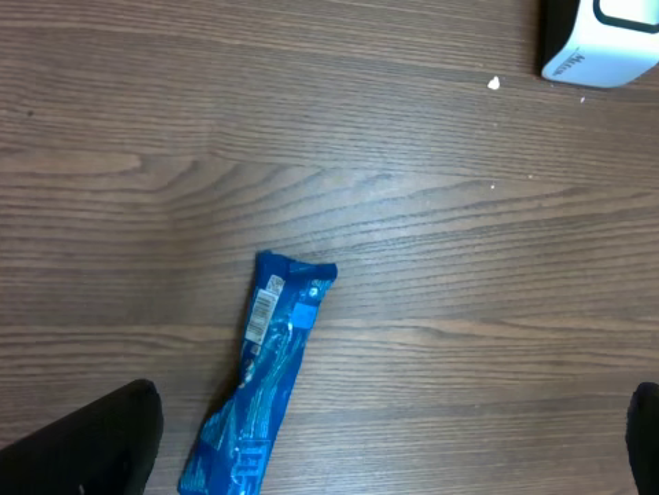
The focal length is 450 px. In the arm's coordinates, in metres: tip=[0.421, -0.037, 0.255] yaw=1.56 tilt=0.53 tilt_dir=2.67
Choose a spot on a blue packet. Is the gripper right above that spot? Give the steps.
Blue packet: pixel (227, 465)
Spot straight below the gripper: (307, 299)
Gap right in the picture ≈ -0.053 m
Gap up in the picture ≈ -0.117 m
Picture right, in the arm's axes = (cos(yaw), sin(yaw)) = (cos(1.56), sin(1.56)) = (0.011, 1.000)
Picture up, in the arm's axes = (-sin(yaw), cos(yaw)) = (-1.000, 0.011)
Move = gap right × picture right + gap up × picture up = -0.053 × (0.011, 1.000) + (-0.117) × (-1.000, 0.011) = (0.116, -0.054) m
Target = tip + move = (0.421, -0.037) + (0.116, -0.054) = (0.537, -0.091) m
Distance to move = √(0.116² + (-0.054)²) = 0.128 m
Lined up (within 0.02 m)? 0.128 ≥ 0.02, so no
